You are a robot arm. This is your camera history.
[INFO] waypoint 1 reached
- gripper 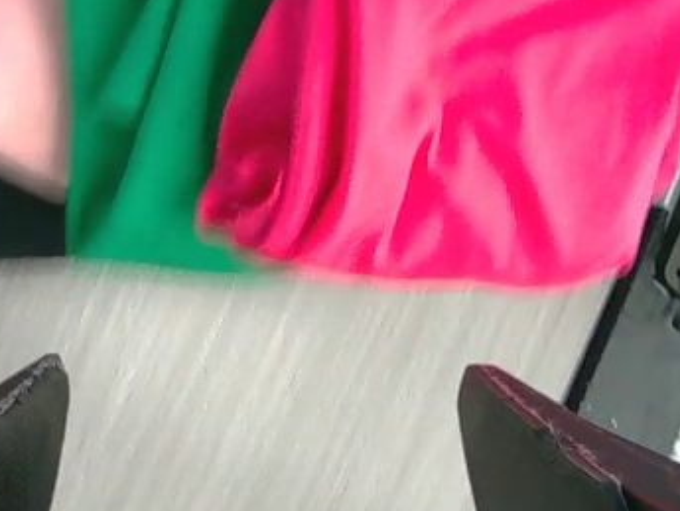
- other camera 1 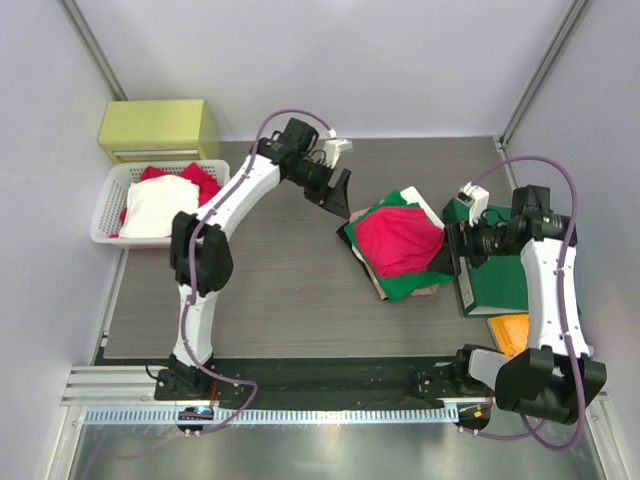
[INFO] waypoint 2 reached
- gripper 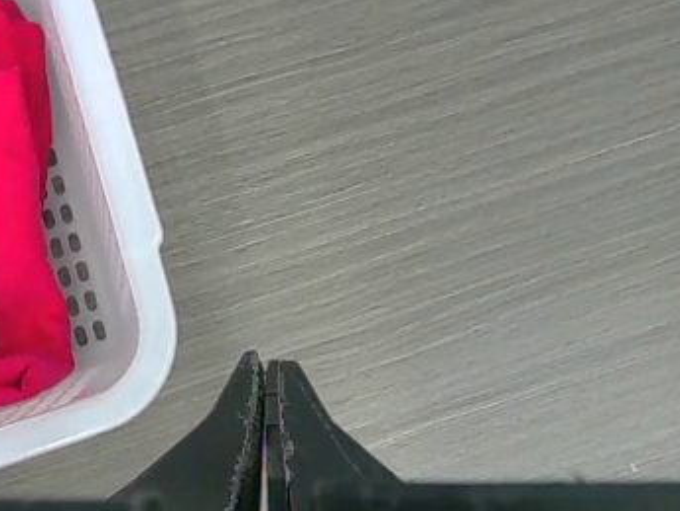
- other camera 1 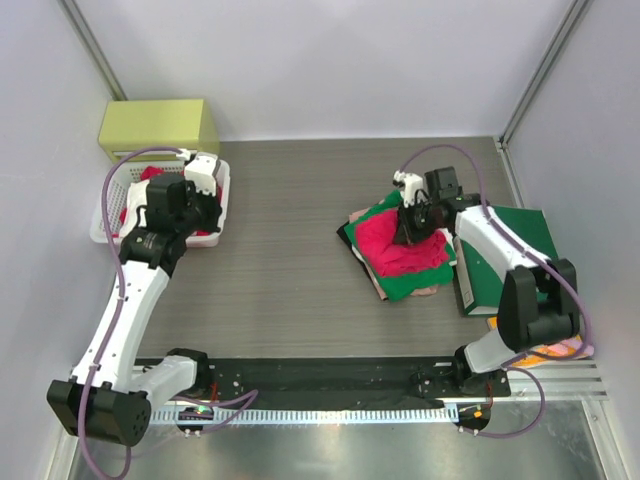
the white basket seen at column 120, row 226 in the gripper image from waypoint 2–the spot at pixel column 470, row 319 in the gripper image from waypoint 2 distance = 0.188 m
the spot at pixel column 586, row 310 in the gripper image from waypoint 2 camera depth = 0.401 m
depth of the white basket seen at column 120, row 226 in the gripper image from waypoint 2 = 0.290 m
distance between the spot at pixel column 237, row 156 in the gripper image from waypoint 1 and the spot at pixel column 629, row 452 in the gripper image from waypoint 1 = 0.127 m
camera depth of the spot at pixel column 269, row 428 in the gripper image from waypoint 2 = 0.106 m
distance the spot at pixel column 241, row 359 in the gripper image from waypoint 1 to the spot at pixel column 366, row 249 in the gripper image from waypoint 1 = 0.122 m
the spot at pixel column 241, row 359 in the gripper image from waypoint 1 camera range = 0.329 m
